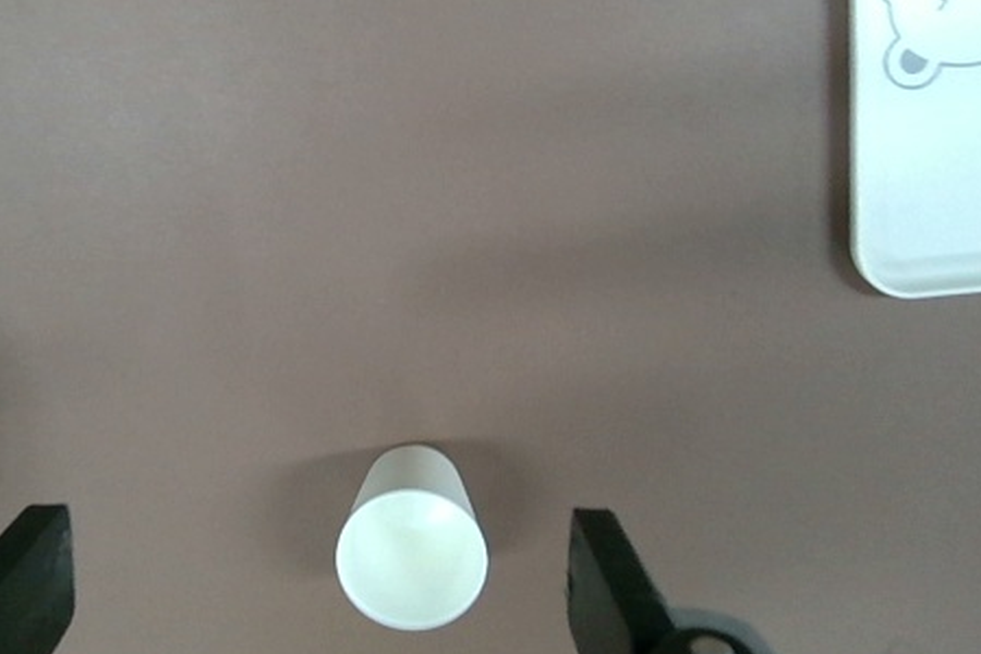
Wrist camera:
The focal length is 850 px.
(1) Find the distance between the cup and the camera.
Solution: 17.0 inches
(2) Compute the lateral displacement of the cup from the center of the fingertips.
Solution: Right by 1.2 inches
